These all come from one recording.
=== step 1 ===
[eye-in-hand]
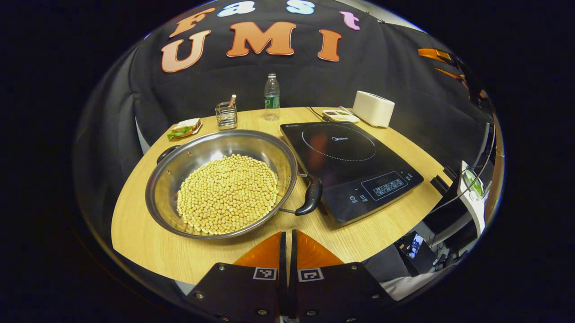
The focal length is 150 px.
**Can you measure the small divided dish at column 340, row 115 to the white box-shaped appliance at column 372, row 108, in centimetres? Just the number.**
15.9

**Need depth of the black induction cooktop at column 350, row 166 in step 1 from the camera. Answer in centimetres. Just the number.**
25.9

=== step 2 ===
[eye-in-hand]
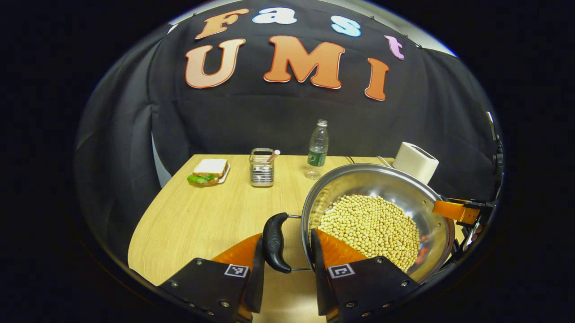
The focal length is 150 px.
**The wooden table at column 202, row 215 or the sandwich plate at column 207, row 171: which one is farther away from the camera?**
sandwich plate

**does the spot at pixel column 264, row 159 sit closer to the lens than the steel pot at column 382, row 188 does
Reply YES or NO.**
NO

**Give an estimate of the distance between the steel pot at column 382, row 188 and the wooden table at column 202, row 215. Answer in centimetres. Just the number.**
43.5

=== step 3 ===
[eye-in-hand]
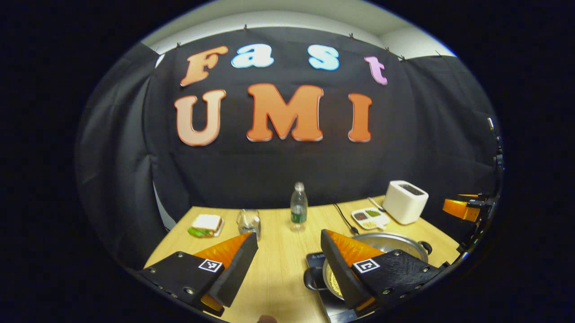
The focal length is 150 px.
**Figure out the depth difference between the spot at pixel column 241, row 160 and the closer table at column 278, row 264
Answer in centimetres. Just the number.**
35.3

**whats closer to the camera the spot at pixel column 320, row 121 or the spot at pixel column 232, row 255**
spot at pixel column 232, row 255

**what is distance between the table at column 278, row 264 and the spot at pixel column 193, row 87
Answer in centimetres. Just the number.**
96.4

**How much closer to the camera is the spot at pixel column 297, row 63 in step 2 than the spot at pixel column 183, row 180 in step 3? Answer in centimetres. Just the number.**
23.2

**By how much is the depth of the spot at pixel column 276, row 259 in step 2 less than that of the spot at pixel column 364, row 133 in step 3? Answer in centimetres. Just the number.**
57.4

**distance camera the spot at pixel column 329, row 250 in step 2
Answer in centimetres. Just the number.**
9.2

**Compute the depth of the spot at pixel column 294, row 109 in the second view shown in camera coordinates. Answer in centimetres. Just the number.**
62.9

